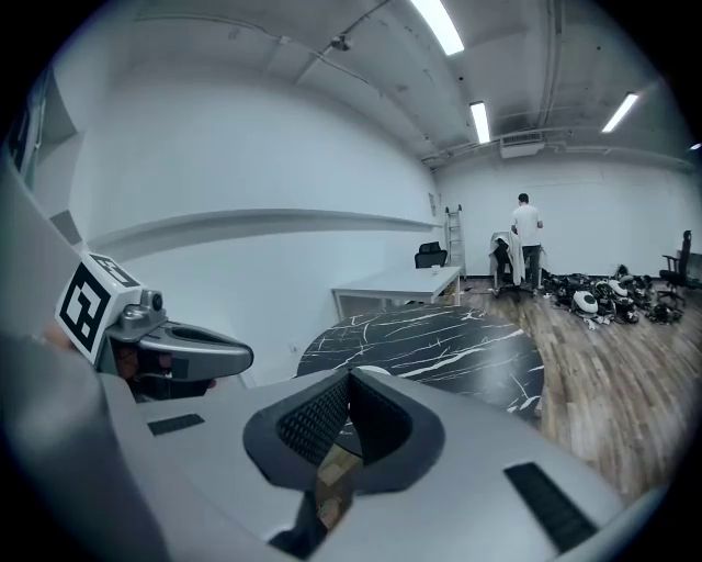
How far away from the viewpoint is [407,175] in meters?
2.706

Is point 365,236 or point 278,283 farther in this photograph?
point 365,236

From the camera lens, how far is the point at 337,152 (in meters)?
1.558

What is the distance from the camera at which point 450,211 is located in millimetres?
3813

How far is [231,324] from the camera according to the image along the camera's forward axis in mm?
1005

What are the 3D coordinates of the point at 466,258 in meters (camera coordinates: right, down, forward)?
(2.957, -0.677, 3.758)

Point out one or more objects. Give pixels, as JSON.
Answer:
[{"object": "person", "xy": [527, 243]}, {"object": "plate", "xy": [375, 369]}]

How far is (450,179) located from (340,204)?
12.862ft

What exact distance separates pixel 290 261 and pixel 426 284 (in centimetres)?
108.5

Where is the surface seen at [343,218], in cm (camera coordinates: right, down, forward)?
(-9.1, -72.4, 174.9)

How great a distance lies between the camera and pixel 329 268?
162.4 centimetres

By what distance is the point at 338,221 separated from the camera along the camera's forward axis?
169.6cm

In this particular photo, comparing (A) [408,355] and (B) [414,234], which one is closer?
(A) [408,355]

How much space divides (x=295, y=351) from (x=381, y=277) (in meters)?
1.128

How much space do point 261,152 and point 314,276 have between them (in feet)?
3.804

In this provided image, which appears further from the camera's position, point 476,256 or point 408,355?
point 476,256

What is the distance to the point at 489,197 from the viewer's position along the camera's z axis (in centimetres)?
301.1

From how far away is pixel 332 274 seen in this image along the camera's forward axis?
1655mm
